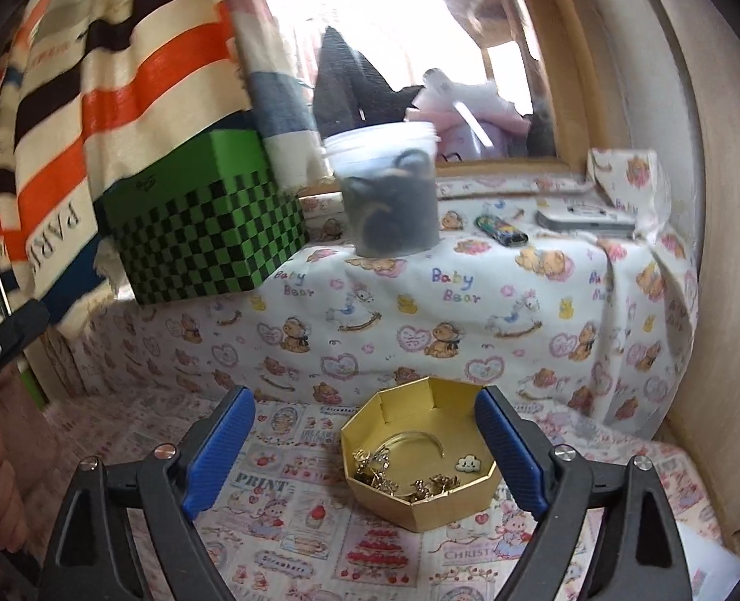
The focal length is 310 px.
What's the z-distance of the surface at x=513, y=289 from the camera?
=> 20.9 cm.
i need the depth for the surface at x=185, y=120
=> 27.5 cm.
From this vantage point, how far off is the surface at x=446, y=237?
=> 26.8 cm.
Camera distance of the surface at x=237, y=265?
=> 22.6 cm.
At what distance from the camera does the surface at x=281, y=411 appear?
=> 29.8 cm.
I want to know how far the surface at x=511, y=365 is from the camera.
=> 24.6 cm.
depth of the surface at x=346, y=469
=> 18.1 cm.
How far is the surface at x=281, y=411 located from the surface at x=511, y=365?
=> 23.2 cm.
